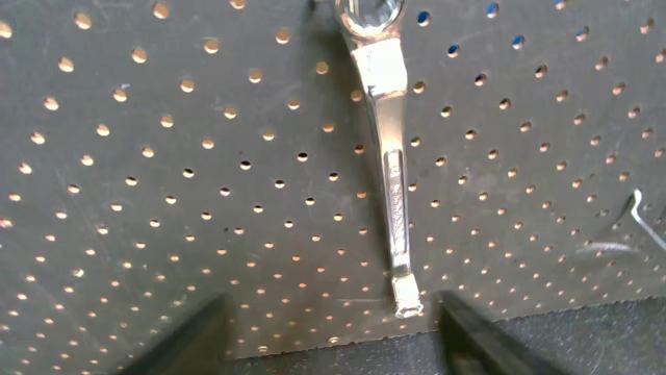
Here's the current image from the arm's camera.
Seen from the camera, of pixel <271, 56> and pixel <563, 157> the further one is pixel <563, 157>.
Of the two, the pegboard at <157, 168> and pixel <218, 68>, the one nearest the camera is pixel <218, 68>.
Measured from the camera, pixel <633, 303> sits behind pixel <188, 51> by 13.9 cm.
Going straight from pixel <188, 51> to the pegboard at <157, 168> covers 5.5 cm.
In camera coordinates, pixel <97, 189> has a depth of 15.2 cm.
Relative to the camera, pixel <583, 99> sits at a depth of 14.8 cm.
